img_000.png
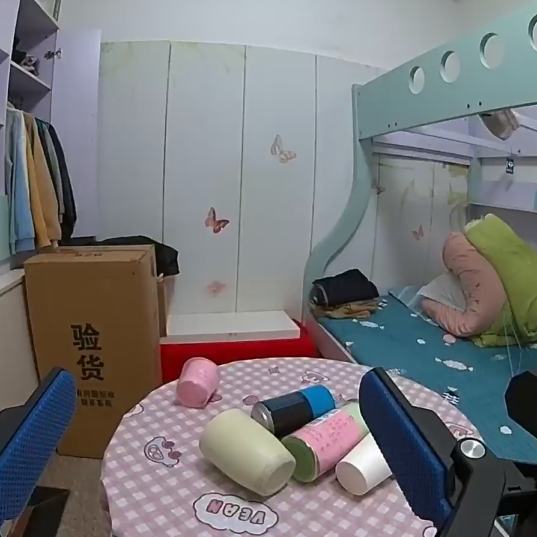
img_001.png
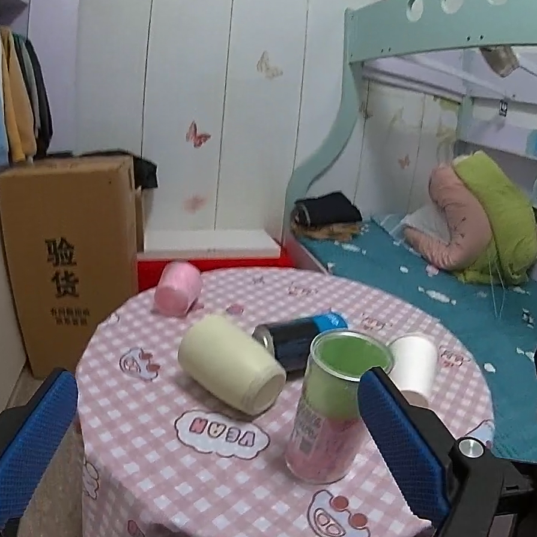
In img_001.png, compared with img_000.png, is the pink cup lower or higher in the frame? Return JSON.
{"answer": "higher"}
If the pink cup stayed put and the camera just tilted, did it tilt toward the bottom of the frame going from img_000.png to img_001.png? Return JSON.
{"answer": "yes"}
